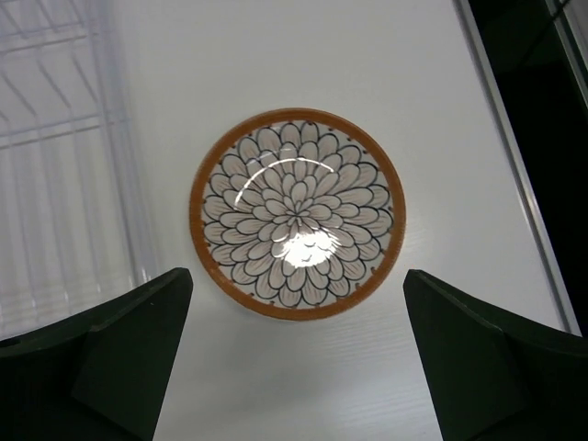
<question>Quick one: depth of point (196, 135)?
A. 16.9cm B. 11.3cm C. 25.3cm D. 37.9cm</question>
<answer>D</answer>
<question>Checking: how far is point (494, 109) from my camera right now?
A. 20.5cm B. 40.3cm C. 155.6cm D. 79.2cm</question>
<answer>B</answer>
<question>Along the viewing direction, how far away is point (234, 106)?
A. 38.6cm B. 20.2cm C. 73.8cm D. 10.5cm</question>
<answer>A</answer>
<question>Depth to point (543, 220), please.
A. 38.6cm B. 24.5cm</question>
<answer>A</answer>
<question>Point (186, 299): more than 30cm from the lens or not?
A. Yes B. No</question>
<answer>B</answer>
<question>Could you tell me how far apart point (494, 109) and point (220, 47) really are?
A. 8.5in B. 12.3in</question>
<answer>B</answer>
